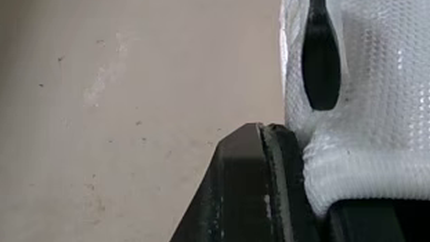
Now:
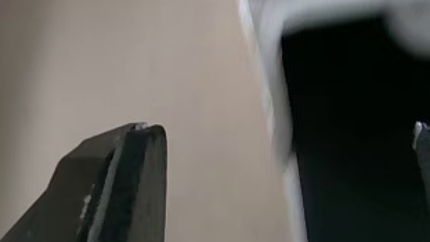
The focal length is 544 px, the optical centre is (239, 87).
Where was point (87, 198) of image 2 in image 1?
on the gripper
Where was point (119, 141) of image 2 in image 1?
on the gripper
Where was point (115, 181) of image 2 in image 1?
on the gripper
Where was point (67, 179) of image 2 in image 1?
on the gripper
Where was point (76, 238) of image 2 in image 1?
on the gripper
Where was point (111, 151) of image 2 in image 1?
on the gripper
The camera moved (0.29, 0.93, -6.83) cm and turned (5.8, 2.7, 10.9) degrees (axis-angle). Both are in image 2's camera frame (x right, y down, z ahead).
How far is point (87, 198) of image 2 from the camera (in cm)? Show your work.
In image 1: it moves with the camera, so can't triangulate
Estimated depth ~ 6.8 cm
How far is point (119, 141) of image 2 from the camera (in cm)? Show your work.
In image 1: it moves with the camera, so can't triangulate
Estimated depth ~ 8.1 cm
